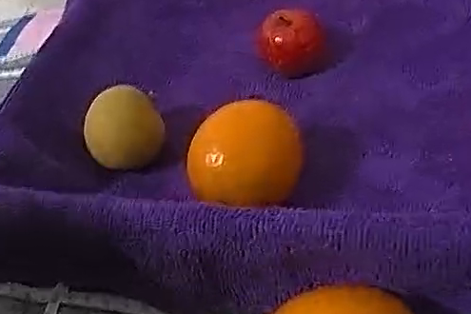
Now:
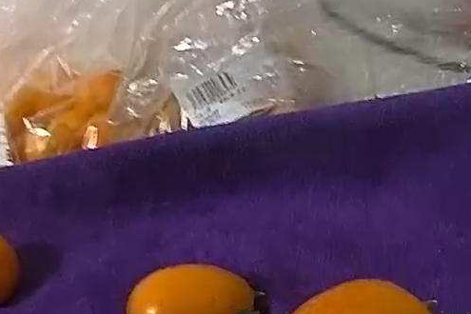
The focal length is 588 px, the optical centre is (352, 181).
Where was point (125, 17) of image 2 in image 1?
out of view
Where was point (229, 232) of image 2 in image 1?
out of view
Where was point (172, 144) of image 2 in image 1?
out of view
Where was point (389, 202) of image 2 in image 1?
out of view
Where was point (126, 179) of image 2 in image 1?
out of view
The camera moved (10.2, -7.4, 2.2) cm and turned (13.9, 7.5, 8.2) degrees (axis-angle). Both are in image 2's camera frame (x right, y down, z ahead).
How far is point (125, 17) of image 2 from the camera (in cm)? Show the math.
In image 1: out of view, so can't triangulate
Estimated depth ≈ 30.0 cm
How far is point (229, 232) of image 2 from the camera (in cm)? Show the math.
In image 1: out of view, so can't triangulate
Estimated depth ≈ 23.8 cm
